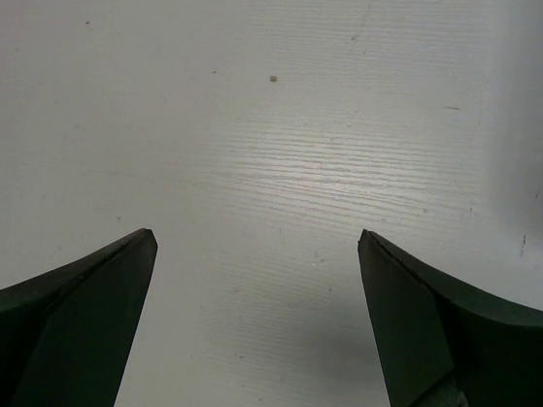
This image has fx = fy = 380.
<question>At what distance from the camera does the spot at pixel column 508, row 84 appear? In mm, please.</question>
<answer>Around 276 mm</answer>
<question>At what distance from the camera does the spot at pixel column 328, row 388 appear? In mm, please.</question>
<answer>Around 291 mm</answer>
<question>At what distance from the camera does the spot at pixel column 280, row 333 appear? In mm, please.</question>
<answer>Around 304 mm</answer>
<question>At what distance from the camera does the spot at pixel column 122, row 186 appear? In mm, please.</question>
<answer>Around 351 mm</answer>
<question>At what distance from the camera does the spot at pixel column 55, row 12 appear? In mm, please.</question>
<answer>Around 390 mm</answer>
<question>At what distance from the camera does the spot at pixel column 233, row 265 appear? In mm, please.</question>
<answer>Around 318 mm</answer>
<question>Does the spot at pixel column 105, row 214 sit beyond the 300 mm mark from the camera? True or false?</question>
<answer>True</answer>
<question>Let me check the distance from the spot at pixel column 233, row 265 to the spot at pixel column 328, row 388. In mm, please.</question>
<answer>Around 120 mm</answer>
